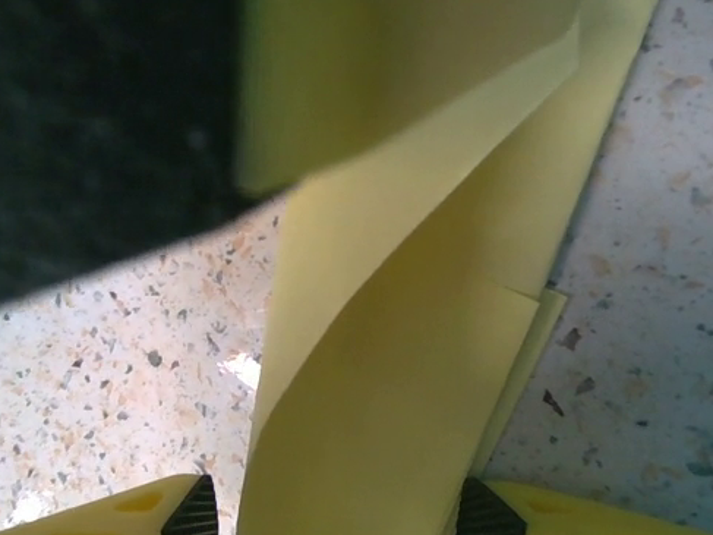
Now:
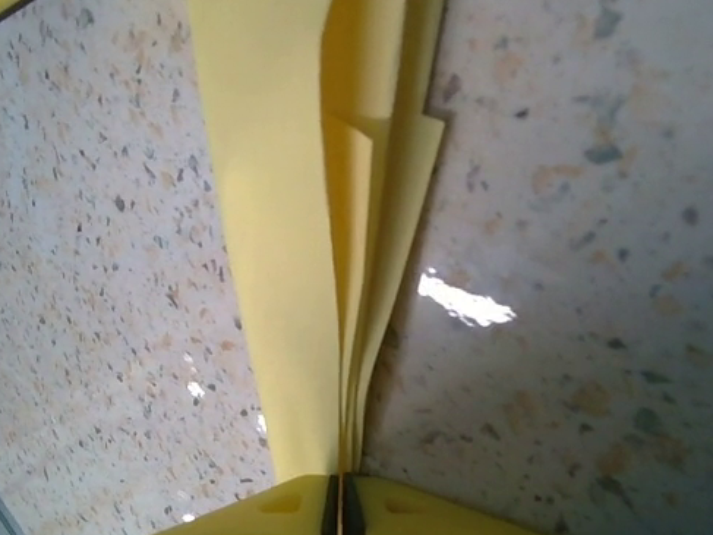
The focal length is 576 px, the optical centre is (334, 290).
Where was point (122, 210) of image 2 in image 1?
[156, 365]
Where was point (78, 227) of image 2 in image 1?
[75, 362]
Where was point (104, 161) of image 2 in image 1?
[147, 314]
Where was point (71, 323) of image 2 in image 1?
[19, 454]
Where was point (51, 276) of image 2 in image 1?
[5, 398]
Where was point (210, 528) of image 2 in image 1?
on the gripper
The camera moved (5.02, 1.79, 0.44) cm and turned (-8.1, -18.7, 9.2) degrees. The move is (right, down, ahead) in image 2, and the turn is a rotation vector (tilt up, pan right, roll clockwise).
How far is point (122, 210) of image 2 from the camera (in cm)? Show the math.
In image 1: (156, 365)
Lens distortion: small
Corrected for the turn = (156, 365) rotated by (8.1, 18.7, -9.2) degrees = (357, 293)
Disparity in x = 357 - 122 = 235 px
Pixels from centre = 357 - 334 = 23 px
Depth = (focal length × move right - pixels from centre × move ahead) / disparity = (576 × 5.02 - 23 × 0.44) / 235 = (2891.52 - 10.12) / 235 = 2881.4 / 235 = 12.3 cm
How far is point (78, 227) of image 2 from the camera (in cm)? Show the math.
In image 1: (75, 362)
Lens distortion: small
Corrected for the turn = (75, 362) rotated by (8.1, 18.7, -9.2) degrees = (286, 300)
Disparity in x = 286 - 78 = 208 px
Pixels from centre = 286 - 334 = -48 px
Depth = (focal length × move right - pixels from centre × move ahead) / disparity = (576 × 5.02 - (-48) × 0.44) / 208 = (2891.52 - (-21.12)) / 208 = 2912.64 / 208 = 14.0 cm
